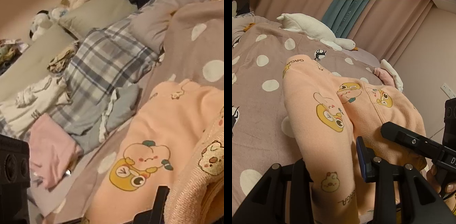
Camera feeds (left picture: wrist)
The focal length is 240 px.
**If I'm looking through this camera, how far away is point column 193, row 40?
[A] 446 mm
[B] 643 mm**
[B]

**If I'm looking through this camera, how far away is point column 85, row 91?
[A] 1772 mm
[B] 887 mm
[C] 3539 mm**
[B]

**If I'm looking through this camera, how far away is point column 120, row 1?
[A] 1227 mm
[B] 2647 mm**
[A]

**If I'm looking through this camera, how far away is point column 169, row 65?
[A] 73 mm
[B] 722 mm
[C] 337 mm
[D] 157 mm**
[B]

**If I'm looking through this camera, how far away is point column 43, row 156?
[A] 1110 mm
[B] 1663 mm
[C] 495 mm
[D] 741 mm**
[D]

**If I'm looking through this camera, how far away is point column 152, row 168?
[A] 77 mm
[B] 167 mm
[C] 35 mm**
[B]

